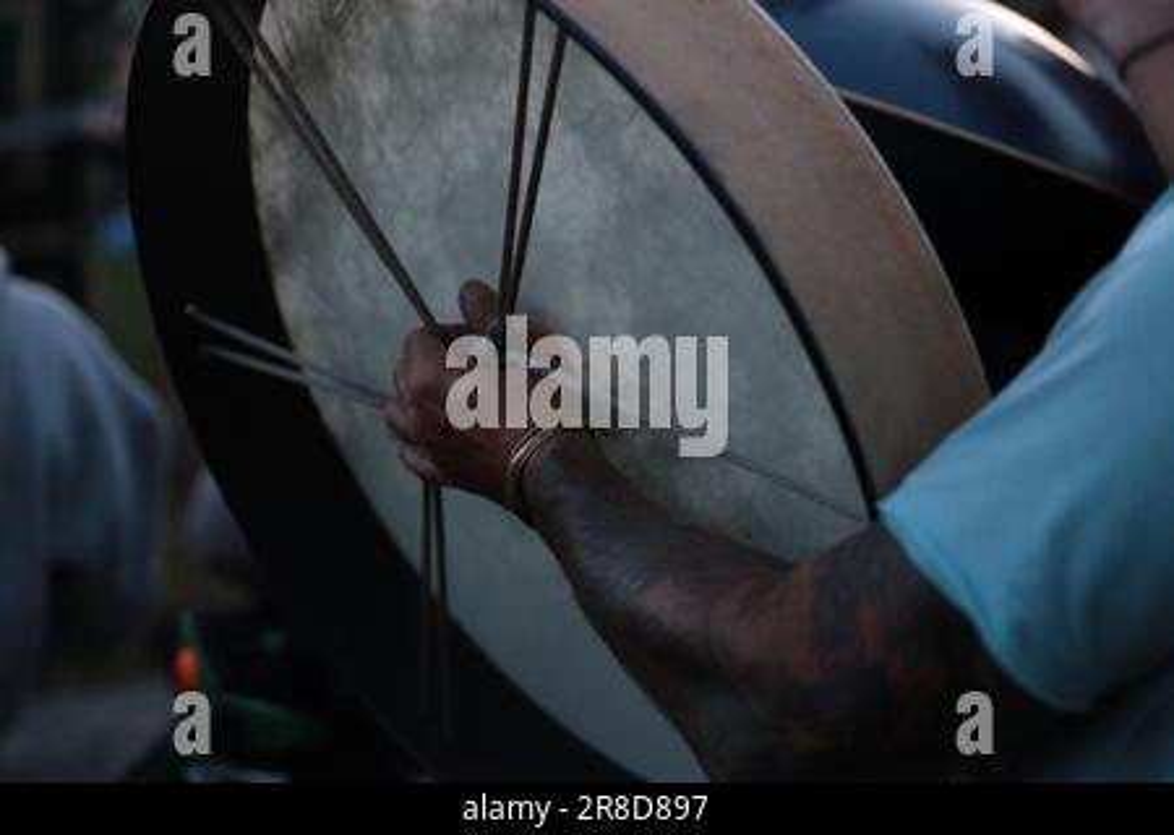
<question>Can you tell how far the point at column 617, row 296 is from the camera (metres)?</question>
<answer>2.364 m</answer>
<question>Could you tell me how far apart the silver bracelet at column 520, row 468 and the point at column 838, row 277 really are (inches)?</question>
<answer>11.7 in</answer>
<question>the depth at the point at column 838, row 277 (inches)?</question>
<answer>83.5 in</answer>
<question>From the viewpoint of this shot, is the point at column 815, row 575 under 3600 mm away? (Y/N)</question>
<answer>Y</answer>
